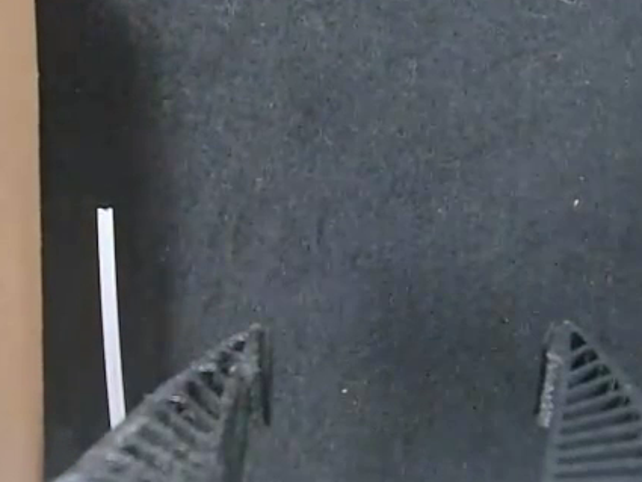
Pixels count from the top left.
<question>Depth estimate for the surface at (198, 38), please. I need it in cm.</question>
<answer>I'd say 18.1 centimeters.</answer>
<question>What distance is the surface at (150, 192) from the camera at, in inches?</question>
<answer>Roughly 6.8 inches from the viewpoint.</answer>
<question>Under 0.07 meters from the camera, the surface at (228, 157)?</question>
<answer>No.</answer>
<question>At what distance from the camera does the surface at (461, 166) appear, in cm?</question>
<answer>It's 17.9 centimeters away.</answer>
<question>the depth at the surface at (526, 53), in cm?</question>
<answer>Around 18.5 centimeters.</answer>
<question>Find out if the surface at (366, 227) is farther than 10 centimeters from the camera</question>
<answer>Yes.</answer>
